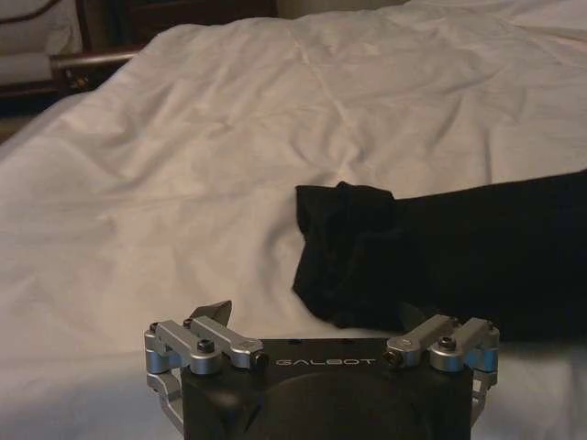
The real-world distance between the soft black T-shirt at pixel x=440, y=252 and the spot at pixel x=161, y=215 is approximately 26.5 centimetres.
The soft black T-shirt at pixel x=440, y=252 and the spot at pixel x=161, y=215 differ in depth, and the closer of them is the soft black T-shirt at pixel x=440, y=252.
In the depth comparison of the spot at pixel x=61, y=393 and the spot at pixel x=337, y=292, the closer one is the spot at pixel x=61, y=393.
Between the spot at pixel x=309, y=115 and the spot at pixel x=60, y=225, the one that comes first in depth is the spot at pixel x=60, y=225.
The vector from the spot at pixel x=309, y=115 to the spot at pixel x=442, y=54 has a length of 44.4 centimetres.
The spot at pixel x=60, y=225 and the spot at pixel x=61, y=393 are 19.7 centimetres apart.
